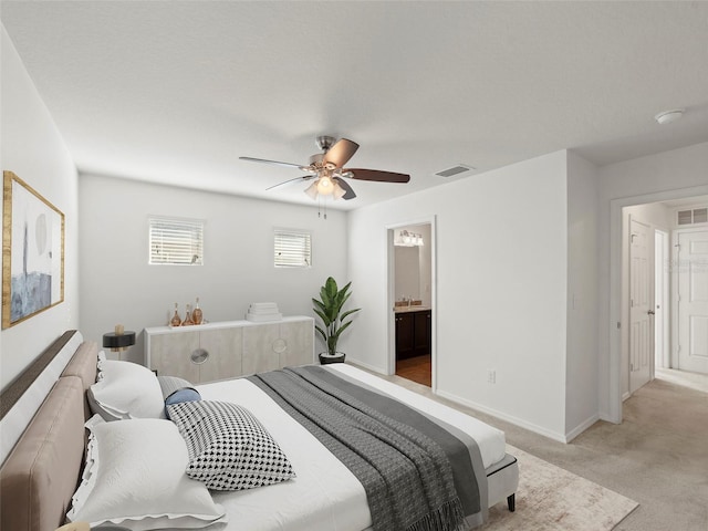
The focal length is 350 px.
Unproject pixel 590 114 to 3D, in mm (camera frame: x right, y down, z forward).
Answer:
(1590, -1016, 2346)

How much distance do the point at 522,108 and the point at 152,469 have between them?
2761 millimetres

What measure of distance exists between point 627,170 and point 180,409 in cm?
413

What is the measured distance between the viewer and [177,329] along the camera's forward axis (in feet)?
13.3

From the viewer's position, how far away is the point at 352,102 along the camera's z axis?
85.4 inches

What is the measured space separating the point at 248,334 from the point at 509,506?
329 cm

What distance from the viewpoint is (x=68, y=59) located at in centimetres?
175

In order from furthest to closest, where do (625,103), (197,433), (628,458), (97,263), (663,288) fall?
(663,288)
(97,263)
(628,458)
(625,103)
(197,433)

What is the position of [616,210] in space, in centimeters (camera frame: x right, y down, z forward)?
(252, -53, 334)

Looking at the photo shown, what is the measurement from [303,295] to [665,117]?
175 inches

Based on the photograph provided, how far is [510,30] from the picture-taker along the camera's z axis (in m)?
1.54

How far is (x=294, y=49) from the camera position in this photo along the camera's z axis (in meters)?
1.67

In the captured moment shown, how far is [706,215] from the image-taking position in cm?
466

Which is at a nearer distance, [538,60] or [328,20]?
[328,20]

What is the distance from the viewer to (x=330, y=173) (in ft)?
8.32

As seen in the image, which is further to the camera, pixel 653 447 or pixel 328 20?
pixel 653 447

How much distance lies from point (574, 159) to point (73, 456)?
3.89 metres

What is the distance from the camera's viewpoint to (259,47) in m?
1.65

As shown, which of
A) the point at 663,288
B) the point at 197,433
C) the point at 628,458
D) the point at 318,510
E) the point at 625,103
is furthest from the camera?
the point at 663,288

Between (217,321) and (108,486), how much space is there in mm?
3521

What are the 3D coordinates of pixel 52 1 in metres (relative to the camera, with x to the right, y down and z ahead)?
(-1.18, -1.04, 1.37)

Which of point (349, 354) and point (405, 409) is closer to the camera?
point (405, 409)

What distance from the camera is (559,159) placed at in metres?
3.04
